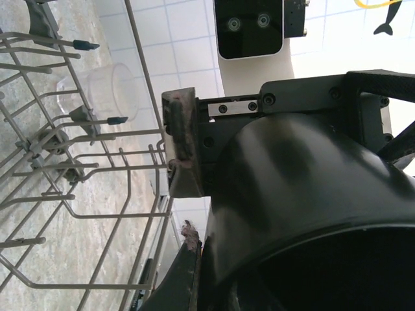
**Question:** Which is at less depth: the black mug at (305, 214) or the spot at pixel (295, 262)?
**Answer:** The black mug at (305, 214)

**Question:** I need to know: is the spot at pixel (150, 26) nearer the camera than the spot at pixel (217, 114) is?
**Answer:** No

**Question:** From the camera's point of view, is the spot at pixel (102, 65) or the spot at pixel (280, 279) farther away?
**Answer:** The spot at pixel (102, 65)

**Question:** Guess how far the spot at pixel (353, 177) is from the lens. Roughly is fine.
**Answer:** ~0.07 m

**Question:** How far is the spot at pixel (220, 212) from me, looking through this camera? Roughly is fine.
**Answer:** ~0.09 m

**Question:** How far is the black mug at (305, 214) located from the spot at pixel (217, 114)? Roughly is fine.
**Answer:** ~0.11 m

